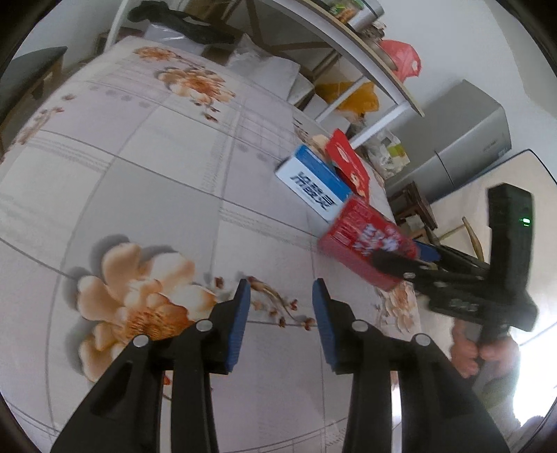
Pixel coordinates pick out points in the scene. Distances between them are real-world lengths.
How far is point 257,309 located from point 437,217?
195.2cm

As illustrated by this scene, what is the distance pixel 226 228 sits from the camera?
0.547 feet

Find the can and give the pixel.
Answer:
[365,244]

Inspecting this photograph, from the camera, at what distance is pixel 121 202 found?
118 mm

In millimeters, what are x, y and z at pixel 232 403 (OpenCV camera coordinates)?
(-30, 107, 103)

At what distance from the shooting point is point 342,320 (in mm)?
83

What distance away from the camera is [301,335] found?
161mm

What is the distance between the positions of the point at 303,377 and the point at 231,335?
106 millimetres

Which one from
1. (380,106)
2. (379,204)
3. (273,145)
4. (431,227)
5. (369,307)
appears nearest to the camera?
(369,307)

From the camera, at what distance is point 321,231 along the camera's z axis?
0.795 ft

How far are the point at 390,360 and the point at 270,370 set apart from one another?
0.10 meters

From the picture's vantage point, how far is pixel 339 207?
242 mm

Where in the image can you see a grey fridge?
(463,139)

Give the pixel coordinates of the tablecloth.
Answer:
(139, 174)

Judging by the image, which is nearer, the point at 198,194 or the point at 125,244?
the point at 125,244

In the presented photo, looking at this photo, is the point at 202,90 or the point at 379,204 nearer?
the point at 202,90

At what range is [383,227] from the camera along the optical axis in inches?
7.15

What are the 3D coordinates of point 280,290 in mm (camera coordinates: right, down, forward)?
(2, 45, 170)

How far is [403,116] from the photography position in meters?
1.64

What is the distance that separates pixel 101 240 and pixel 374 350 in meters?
0.15
